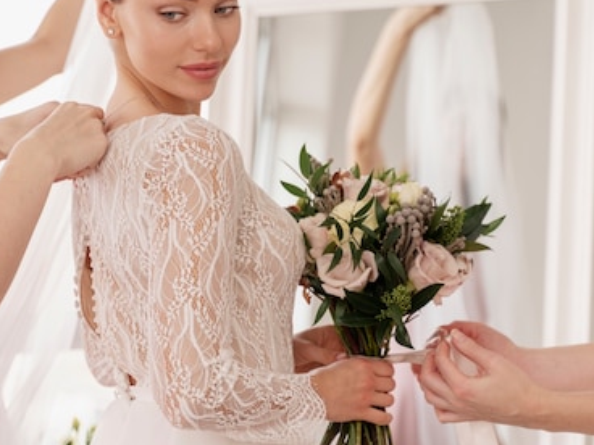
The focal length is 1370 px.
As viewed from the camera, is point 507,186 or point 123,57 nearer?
point 123,57

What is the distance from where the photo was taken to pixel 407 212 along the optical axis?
2.18m

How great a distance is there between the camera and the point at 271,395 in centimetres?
204

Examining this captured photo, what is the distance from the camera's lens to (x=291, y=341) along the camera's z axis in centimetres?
228

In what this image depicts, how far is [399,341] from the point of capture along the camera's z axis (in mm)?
2228

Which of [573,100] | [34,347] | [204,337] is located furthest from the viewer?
[573,100]

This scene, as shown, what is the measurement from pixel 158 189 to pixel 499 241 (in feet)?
5.18

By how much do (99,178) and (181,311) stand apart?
0.95ft

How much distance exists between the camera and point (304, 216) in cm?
226

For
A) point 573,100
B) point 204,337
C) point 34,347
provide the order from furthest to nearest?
point 573,100
point 34,347
point 204,337

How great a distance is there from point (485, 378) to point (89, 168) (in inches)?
28.2

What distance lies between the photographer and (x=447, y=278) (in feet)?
7.23

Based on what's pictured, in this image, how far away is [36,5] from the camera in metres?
3.83

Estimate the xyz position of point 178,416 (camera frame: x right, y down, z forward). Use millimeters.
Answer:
(-172, 282, 1993)

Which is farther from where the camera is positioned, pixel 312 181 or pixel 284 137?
pixel 284 137

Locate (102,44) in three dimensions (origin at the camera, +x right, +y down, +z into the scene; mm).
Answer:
(-417, -382, 2922)

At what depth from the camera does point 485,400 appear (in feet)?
7.31

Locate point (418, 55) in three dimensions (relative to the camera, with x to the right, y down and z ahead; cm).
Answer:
(31, -43, 354)

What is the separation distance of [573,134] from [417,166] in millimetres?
400

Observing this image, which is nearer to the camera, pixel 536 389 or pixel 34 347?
pixel 536 389

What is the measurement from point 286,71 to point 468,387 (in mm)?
1562

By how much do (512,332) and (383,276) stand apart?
4.15 feet

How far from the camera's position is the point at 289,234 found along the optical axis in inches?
85.6
